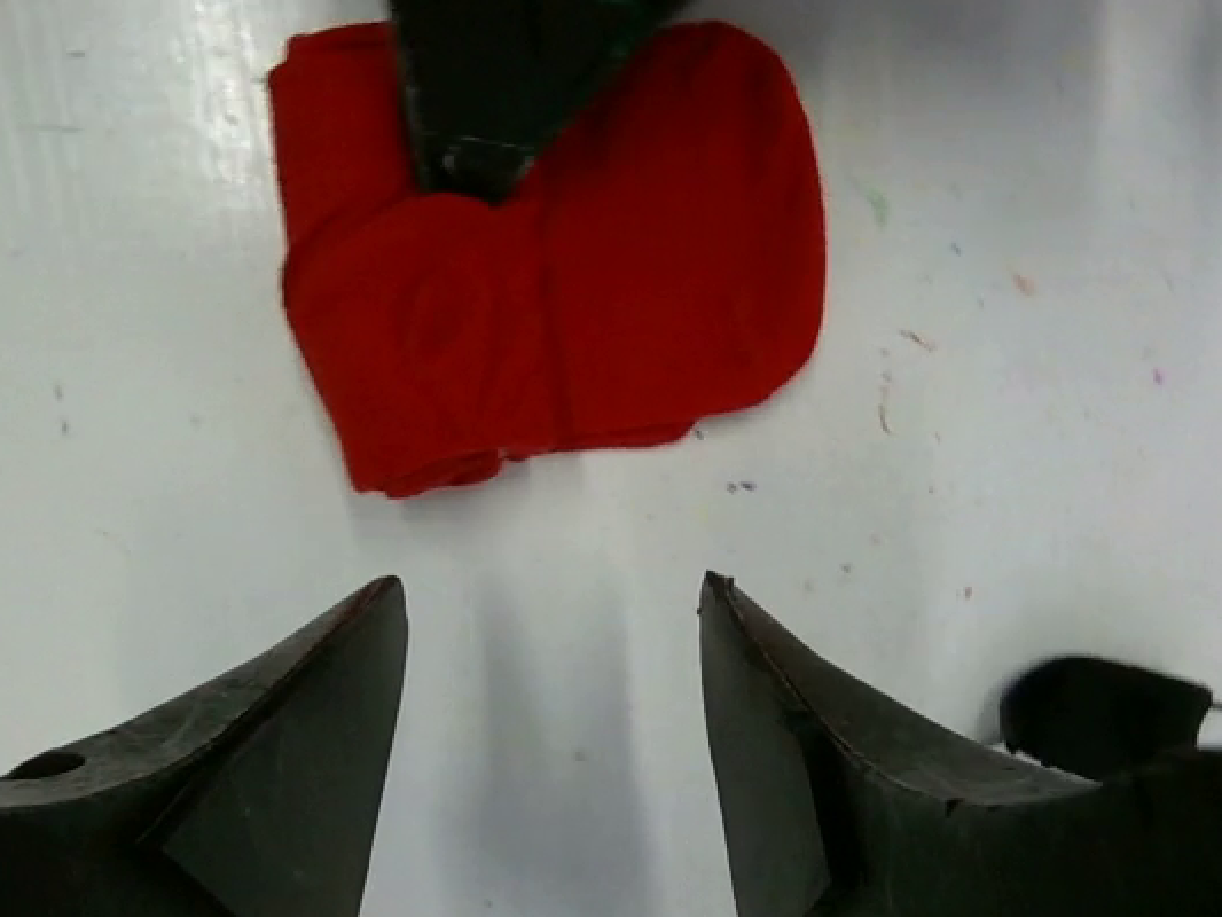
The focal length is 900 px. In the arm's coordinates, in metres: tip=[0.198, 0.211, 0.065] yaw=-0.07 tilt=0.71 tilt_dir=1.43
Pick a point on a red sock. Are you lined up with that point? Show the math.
Red sock: at (636, 299)
Where the gripper would land, going straight down: (542, 529)
Gap right in the image ≈ 0.019 m
Gap up in the image ≈ 0.051 m
Image right, in the arm's axes = (cos(yaw), sin(yaw)) = (cos(-0.07), sin(-0.07)) = (0.998, -0.070)
Image up, in the arm's axes = (-sin(yaw), cos(yaw)) = (0.070, 0.998)
Move = gap right * image right + gap up * image up = 0.019 * (0.998, -0.070) + 0.051 * (0.070, 0.998) = (0.023, 0.050) m
Target = tip + move = (0.198, 0.211) + (0.023, 0.050) = (0.221, 0.261) m
Length of the move = sqrt(0.023^2 + 0.050^2) = 0.055 m
Lined up (within 0.02 m)? 0.055 >= 0.02, so no
